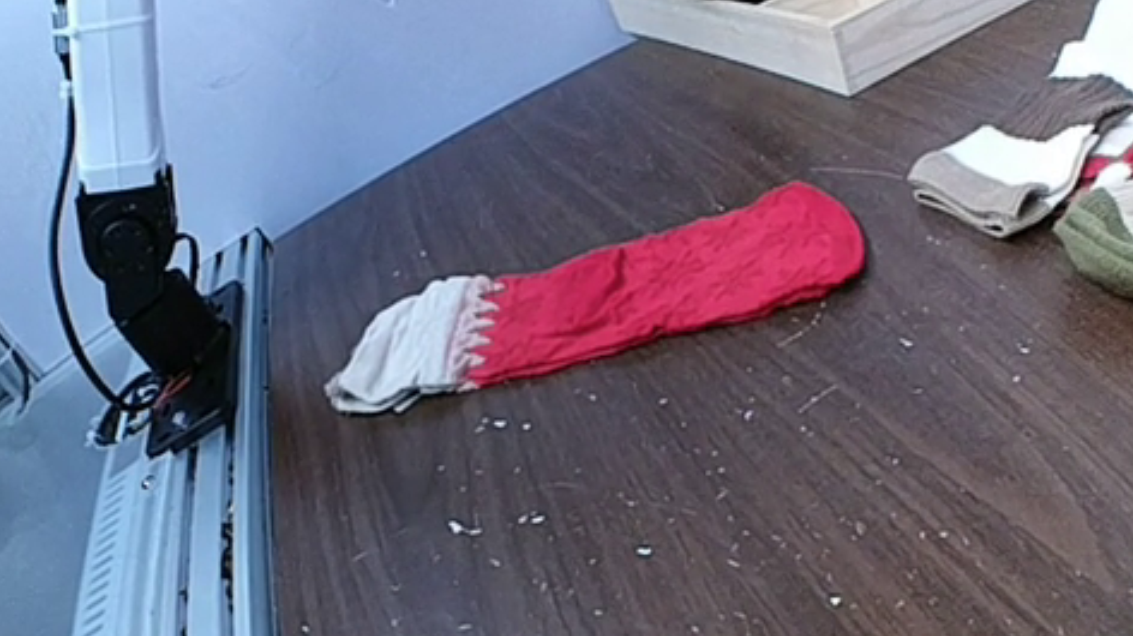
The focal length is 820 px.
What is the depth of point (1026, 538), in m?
0.221
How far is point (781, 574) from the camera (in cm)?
25.3
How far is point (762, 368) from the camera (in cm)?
32.4
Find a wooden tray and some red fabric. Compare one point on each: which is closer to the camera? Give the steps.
Wooden tray: at (848, 22), depth ≈ 43.7 cm
Red fabric: at (757, 260), depth ≈ 36.1 cm
Depths: 36.1 < 43.7
Closer: red fabric
